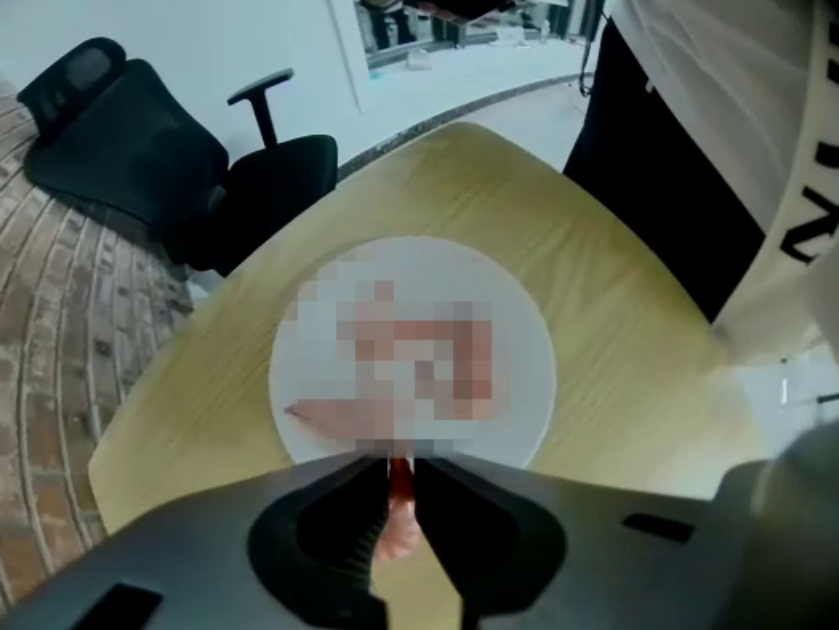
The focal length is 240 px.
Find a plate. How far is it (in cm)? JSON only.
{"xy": [522, 339], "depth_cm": 12.0}
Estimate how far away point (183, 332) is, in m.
0.163
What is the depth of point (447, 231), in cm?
15.5
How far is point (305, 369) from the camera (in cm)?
12.9
